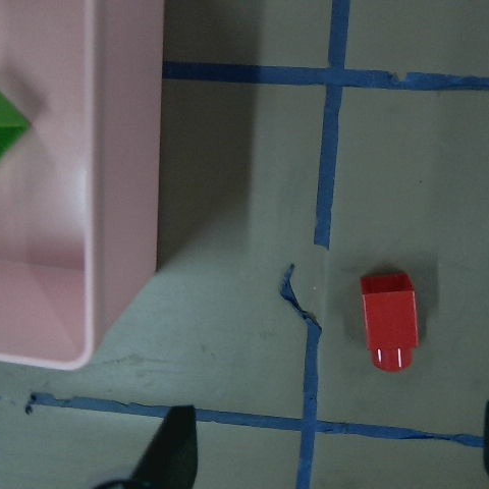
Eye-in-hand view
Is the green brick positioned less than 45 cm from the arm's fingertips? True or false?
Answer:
true
